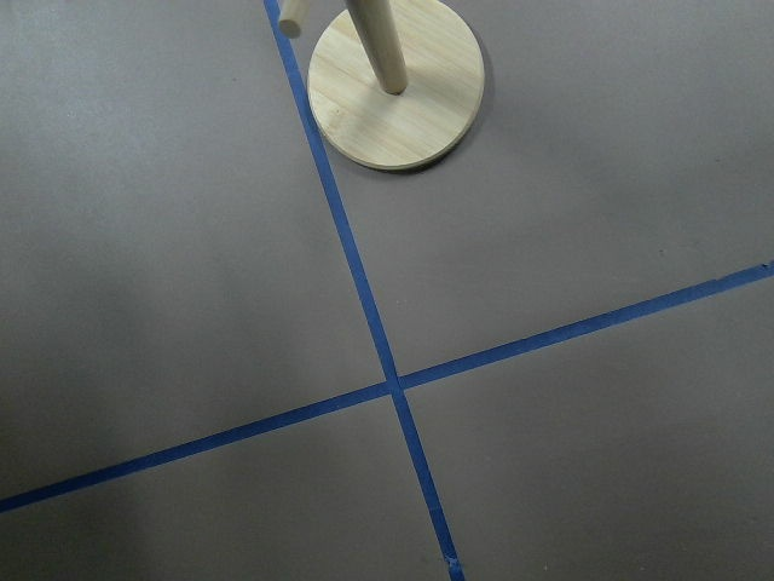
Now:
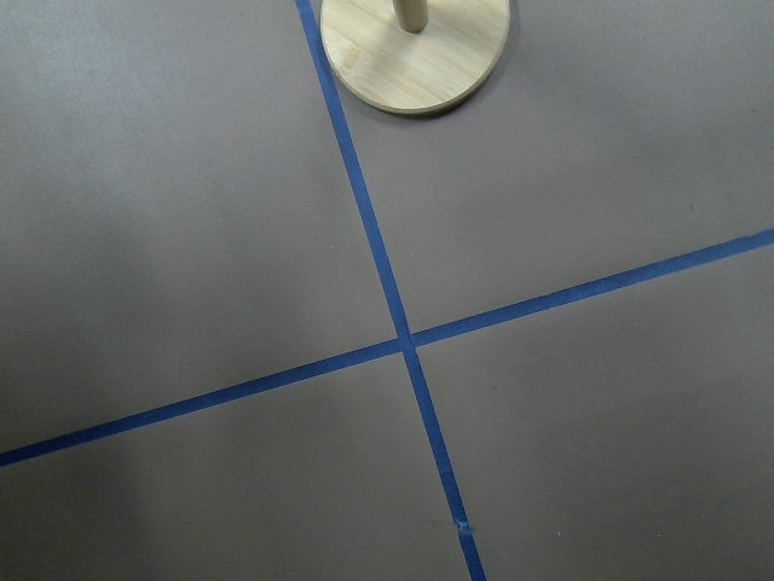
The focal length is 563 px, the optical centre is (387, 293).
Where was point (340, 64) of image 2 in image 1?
[327, 125]
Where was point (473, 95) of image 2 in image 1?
[452, 150]
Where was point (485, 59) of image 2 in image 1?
[462, 118]
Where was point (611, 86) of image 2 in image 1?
[581, 140]
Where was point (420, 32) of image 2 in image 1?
[400, 93]
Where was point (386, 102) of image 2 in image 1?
[370, 159]
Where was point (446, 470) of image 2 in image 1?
[436, 508]
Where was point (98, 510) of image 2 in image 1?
[102, 551]
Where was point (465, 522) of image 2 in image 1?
[454, 558]
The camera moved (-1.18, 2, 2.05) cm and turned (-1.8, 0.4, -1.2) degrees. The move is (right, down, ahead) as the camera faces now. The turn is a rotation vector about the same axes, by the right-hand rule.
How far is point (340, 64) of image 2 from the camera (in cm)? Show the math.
In image 1: (327, 125)
Lens distortion: small
Corrected for the turn = (327, 125) rotated by (1.8, -0.4, 1.2) degrees = (326, 104)
Shift in y = 104 - 64 = 40 px
Pixels from centre = 104 - 293 = -189 px
Depth = (focal length * move down - pixels from centre * move ahead) / shift = (563 * 2 - (-189) * 2.05) / 40 = (1126 - (-387.45)) / 40 = 1513.45 / 40 = 37.8 cm
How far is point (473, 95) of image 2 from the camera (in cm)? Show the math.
In image 1: (452, 150)
Lens distortion: small
Corrected for the turn = (452, 150) rotated by (1.8, -0.4, 1.2) degrees = (452, 133)
Shift in y = 133 - 95 = 38 px
Pixels from centre = 133 - 293 = -160 px
Depth = (focal length * move down - pixels from centre * move ahead) / shift = (563 * 2 - (-160) * 2.05) / 38 = (1126 - (-328)) / 38 = 1454 / 38 = 38.3 cm
